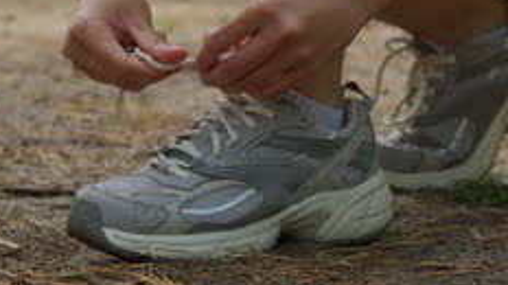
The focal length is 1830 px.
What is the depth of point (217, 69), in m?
1.39
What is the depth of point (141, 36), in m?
1.45
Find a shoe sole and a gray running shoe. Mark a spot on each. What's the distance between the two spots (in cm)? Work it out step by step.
Shoe sole: at (252, 237), depth ≈ 148.0 cm
Gray running shoe: at (244, 187), depth ≈ 147.7 cm
Offset in the image plane ≈ 4.2 cm
Depth offset = 148.0 - 147.7 = 0.3 cm
Straight-line distance = sqrt(offset in the image plane^2 + depth offset^2) = sqrt(4.2^2 + 0.3^2) = 4.2 cm
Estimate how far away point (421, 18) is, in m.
1.72
